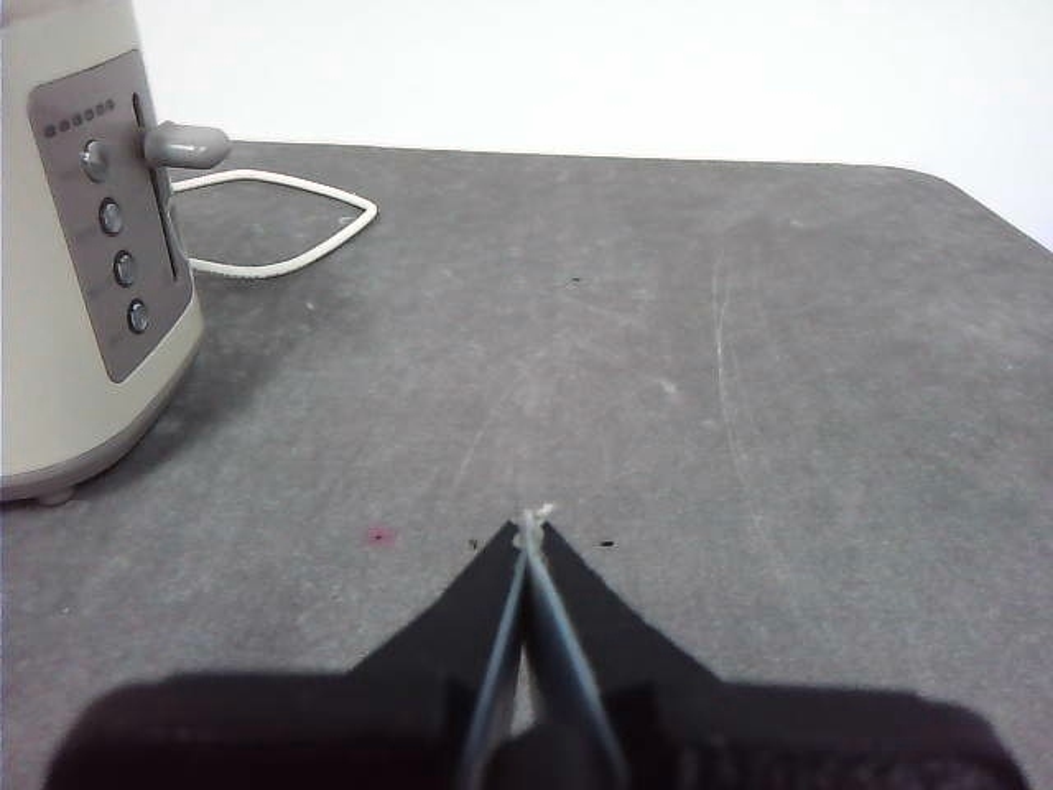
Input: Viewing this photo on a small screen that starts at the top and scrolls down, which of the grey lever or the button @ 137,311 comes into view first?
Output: the grey lever
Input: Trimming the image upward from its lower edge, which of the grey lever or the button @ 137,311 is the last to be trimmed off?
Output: the grey lever
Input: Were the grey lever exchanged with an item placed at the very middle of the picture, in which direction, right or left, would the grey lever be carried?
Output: right
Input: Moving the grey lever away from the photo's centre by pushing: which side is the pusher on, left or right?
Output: right
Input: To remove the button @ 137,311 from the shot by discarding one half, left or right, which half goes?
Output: left
